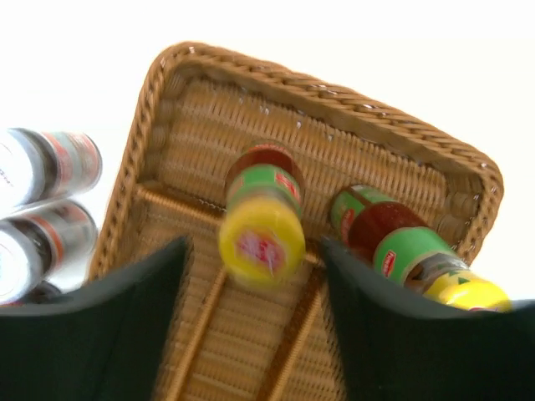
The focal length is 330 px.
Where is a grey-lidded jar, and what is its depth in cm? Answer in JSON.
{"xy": [43, 164], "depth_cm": 23.3}
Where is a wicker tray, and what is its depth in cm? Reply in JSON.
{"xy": [242, 344], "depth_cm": 34.6}
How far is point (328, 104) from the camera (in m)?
0.248
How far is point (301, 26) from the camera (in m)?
0.287
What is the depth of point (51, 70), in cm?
29.7
